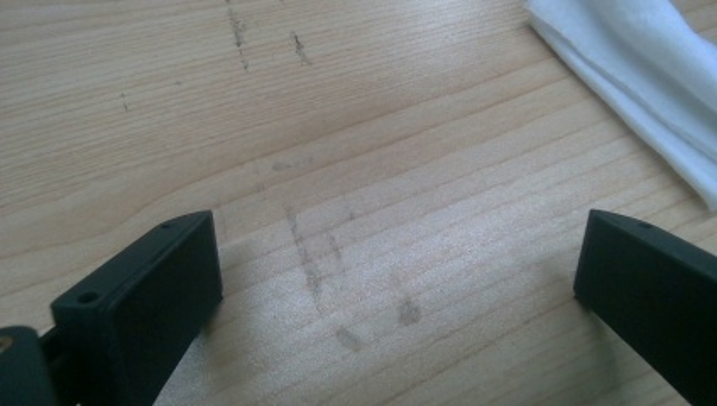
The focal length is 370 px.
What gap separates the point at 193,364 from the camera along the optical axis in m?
0.094

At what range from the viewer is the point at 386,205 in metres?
0.112

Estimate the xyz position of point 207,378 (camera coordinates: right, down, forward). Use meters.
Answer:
(-0.038, 0.044, 0.093)

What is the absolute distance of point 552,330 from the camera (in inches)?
3.82

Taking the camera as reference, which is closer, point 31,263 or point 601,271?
point 601,271

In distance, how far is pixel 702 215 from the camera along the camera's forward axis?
109 mm

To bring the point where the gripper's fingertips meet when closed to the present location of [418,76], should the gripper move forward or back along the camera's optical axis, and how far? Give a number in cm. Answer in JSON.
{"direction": "forward", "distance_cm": 1.9}

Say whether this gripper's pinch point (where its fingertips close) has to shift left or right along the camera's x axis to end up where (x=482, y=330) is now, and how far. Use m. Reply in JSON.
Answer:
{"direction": "right", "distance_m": 0.023}

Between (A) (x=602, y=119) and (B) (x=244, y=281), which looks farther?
(A) (x=602, y=119)

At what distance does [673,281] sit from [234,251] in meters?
0.101

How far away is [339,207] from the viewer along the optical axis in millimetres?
111

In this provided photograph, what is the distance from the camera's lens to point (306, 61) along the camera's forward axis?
0.135 m

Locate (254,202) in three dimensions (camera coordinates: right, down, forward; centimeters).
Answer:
(-3.2, 0.0, 11.2)

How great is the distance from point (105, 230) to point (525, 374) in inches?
4.86

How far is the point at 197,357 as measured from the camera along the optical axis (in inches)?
3.71

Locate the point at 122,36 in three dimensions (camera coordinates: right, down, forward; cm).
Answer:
(-9.2, -6.5, 14.1)

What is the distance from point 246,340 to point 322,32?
4.43 inches

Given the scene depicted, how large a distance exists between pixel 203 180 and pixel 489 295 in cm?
9.2

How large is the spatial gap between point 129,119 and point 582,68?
16.0cm

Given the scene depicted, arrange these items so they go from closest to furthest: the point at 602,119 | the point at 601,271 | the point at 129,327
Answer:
the point at 129,327
the point at 601,271
the point at 602,119

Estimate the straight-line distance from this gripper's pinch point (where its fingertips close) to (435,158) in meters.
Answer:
0.027

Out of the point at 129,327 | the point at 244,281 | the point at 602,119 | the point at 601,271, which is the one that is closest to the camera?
the point at 129,327

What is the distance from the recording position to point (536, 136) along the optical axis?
0.121 m

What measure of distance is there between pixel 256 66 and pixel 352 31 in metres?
0.040

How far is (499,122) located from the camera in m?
0.123

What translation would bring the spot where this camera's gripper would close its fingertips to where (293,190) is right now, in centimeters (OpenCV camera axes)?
(-3.0, -1.1, 0.0)

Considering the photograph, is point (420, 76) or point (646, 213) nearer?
point (646, 213)
